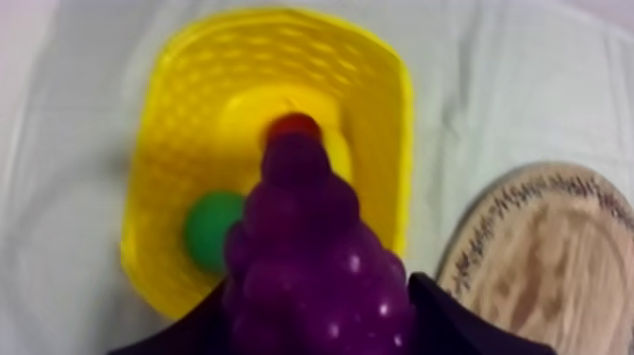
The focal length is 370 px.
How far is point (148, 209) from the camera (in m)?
0.255
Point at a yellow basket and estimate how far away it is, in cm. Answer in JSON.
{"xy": [260, 63], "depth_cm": 32.8}
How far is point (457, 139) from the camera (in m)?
0.367
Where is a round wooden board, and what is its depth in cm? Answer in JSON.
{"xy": [538, 270], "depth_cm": 33.8}
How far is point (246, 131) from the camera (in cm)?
35.6
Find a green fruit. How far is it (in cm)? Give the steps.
Location: (214, 213)
Edge pixels: (198, 266), (222, 191)
Size in pixels = √((222 - 198)² + (266 - 191)²) = 79 px
Actual size ≈ 6.5 cm
Distance from the camera = focal length · actual size / size in pixels = 370 · 6.5 / 79 = 30.4 cm
